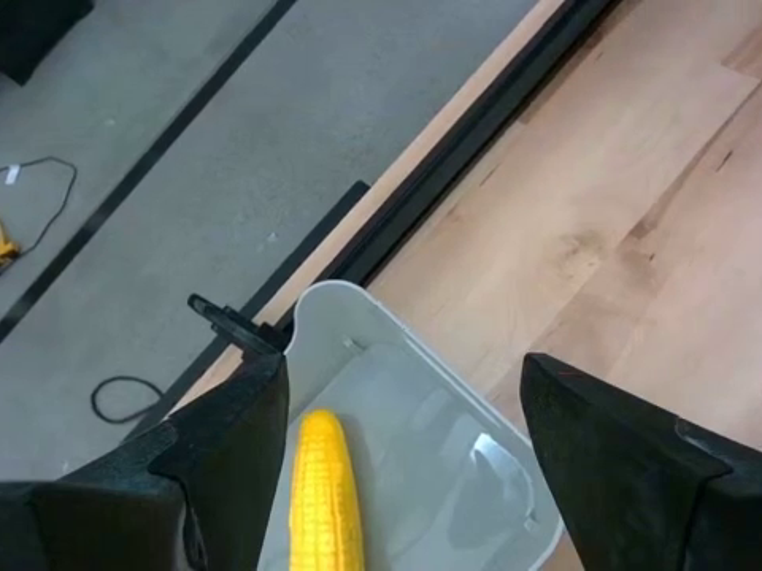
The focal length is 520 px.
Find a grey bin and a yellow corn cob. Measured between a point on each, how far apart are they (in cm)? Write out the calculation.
Grey bin: pixel (418, 436), depth ≈ 27.4 cm
Yellow corn cob: pixel (323, 492), depth ≈ 24.9 cm
Gap across the image ≈ 5.3 cm
Depth gap = 27.4 - 24.9 = 2.5 cm
Total distance = √(gap across the image² + depth gap²) = √(5.3² + 2.5²) = 5.9 cm
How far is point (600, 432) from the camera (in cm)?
7.6
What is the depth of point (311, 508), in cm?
24.7
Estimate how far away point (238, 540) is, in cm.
7.7
